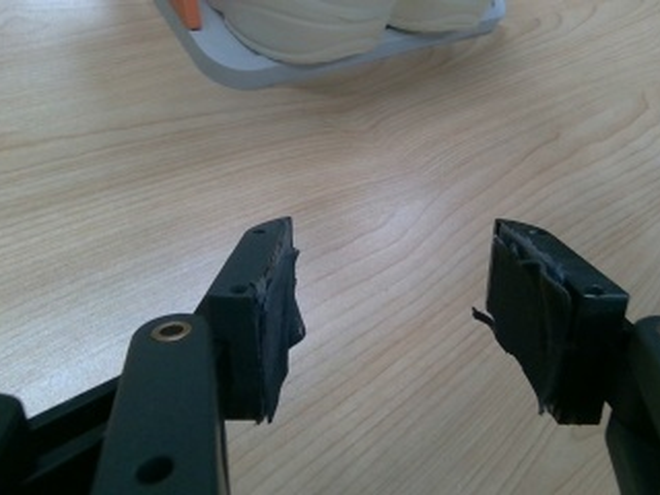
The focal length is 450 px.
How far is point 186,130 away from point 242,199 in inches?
1.63

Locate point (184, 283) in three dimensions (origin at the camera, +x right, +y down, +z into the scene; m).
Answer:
(-0.055, 0.014, 0.172)

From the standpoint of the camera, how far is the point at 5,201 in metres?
0.17

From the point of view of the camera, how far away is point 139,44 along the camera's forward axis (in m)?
0.22

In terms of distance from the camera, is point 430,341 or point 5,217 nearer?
point 5,217

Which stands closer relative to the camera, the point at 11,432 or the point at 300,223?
the point at 11,432

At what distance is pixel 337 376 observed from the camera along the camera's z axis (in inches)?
6.85

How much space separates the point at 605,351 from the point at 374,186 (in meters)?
0.16

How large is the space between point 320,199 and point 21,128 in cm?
12.3

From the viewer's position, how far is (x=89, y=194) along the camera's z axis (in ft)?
0.58

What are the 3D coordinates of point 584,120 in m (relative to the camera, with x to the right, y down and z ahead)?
(0.183, -0.091, 0.312)

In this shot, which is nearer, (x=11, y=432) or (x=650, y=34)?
(x=11, y=432)

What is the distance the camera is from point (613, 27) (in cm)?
39.9

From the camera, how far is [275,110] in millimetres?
225

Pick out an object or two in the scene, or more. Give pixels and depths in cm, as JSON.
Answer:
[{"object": "white shoes", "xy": [314, 25], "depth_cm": 20.5}]

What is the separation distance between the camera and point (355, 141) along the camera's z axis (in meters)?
0.23

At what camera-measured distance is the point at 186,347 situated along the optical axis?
67 millimetres

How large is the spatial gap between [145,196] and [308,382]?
0.10 meters
